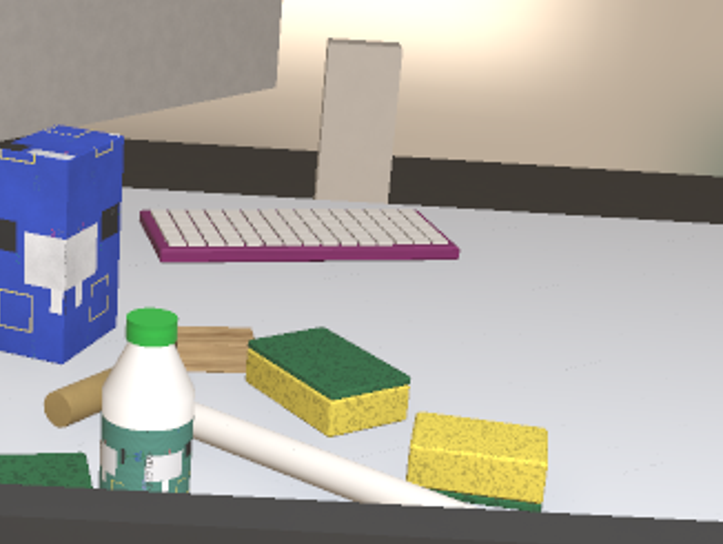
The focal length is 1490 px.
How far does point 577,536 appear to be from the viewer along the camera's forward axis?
1.477 ft

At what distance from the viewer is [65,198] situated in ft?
3.64

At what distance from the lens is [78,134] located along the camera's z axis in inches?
46.29

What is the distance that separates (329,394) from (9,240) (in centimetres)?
28.1

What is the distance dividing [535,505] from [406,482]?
93 millimetres

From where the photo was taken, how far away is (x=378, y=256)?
146.6cm

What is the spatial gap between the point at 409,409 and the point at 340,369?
0.07 metres

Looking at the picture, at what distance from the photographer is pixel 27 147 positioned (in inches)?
44.24

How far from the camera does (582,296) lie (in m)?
1.42

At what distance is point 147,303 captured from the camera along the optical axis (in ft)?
4.26

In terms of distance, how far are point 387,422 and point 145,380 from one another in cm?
29.4

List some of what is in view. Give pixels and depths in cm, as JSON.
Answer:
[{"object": "bottle", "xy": [147, 409], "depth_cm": 84.6}, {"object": "keyboard", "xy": [293, 236], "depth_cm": 146.4}, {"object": "sponge", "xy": [327, 380], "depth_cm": 108.0}]

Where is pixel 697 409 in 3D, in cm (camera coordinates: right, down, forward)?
(26.3, 10.8, 118.6)

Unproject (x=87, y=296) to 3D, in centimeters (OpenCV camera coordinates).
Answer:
(-21.7, 1.9, 117.3)

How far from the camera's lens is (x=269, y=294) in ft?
4.43
